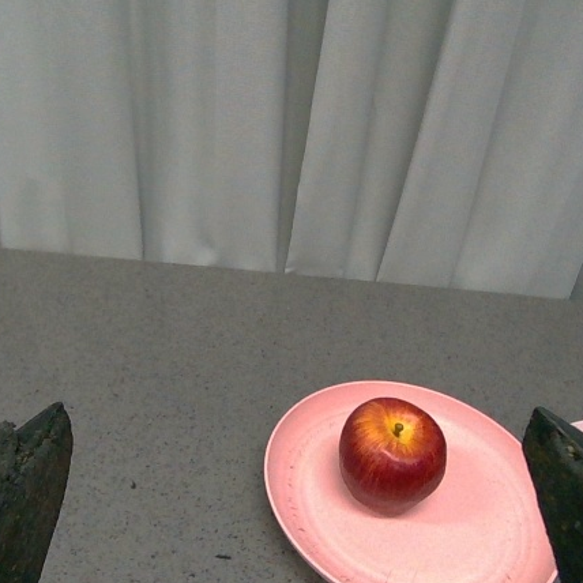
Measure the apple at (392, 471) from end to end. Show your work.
Physical span ~ 8.5 cm
Edge pixels: (392, 398), (392, 514)
Apparent span = 514 - 398 = 116 px
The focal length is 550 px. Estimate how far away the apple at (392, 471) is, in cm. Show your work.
Depth = focal length * physical span / apparent span = 550 * 8.5 / 116 = 40.3 cm
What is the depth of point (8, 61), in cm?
63.5
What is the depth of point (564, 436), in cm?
8.8
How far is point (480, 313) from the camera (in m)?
0.693
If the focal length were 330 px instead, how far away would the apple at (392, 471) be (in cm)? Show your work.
Depth = focal length * physical span / apparent span = 330 * 8.5 / 116 = 24.2 cm
